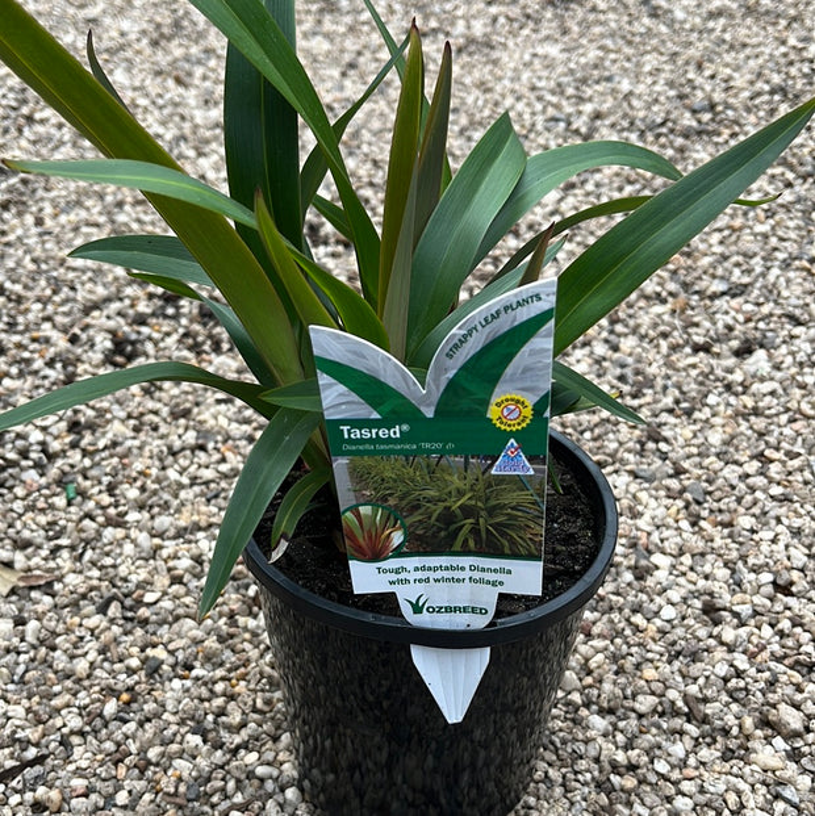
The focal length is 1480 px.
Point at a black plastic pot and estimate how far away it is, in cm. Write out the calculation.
Pixel: (396, 707)
Edges: (299, 749), (606, 570)
Size in pixels = sqrt((606 - 299)^2 + (749 - 570)^2) = 355 px
Real size ≈ 14.4 cm
Depth = focal length * real size / size in pixels = 1480 * 14.4 / 355 = 60.0 cm
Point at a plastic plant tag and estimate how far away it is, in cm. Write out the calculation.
Pixel: (444, 461)
Edges: (437, 698), (472, 312)
Size in pixels = sqrt((472 - 437)^2 + (698 - 312)^2) = 388 px
Real size ≈ 13.3 cm
Depth = focal length * real size / size in pixels = 1480 * 13.3 / 388 = 50.7 cm
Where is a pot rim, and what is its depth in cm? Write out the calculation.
Pixel: (462, 636)
Edges: (301, 612), (614, 542)
Size in pixels = sqrt((614 - 301)^2 + (612 - 542)^2) = 321 px
Real size ≈ 12.0 cm
Depth = focal length * real size / size in pixels = 1480 * 12.0 / 321 = 55.3 cm
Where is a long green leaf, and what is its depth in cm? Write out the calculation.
Pixel: (402, 162)
Edges: (381, 312), (416, 28)
Size in pixels = sqrt((416 - 381)^2 + (312 - 28)^2) = 286 px
Real size ≈ 10.3 cm
Depth = focal length * real size / size in pixels = 1480 * 10.3 / 286 = 53.3 cm
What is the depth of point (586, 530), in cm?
60.9
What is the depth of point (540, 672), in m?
0.593
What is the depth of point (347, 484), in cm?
51.7
